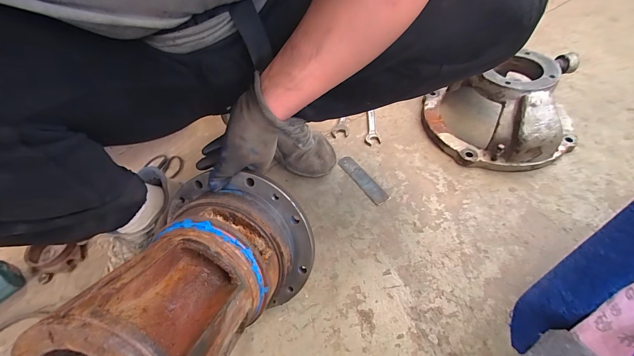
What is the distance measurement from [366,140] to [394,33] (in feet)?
1.395

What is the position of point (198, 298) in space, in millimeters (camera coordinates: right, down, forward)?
(-124, 126, 303)

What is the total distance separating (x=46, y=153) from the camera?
9.34 inches

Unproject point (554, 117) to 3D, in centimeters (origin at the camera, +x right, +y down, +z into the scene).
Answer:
(47.1, -12.1, 57.7)

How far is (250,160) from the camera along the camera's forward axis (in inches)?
15.44

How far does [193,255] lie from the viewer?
34.4 cm

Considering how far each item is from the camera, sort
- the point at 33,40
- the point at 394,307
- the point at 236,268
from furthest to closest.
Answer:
the point at 394,307 > the point at 236,268 > the point at 33,40

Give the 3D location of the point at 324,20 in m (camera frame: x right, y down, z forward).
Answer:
(0.008, -0.168, 0.311)

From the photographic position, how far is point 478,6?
32.6 cm

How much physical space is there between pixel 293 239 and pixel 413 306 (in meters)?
0.240

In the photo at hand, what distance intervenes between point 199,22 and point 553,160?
2.383 feet

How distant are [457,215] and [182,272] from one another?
510 mm

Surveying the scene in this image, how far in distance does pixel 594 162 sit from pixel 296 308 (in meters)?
0.720

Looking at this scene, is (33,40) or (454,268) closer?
(33,40)

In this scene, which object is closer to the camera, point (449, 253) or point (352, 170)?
point (449, 253)

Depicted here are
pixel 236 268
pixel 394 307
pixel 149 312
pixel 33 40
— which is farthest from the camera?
pixel 394 307

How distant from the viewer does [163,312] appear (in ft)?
0.877

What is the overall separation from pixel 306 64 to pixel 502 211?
1.657ft

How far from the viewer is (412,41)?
359mm

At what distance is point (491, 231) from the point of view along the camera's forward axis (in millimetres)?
564

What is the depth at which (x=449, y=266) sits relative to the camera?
528mm

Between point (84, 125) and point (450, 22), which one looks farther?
point (450, 22)

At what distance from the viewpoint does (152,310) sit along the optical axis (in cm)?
26.4
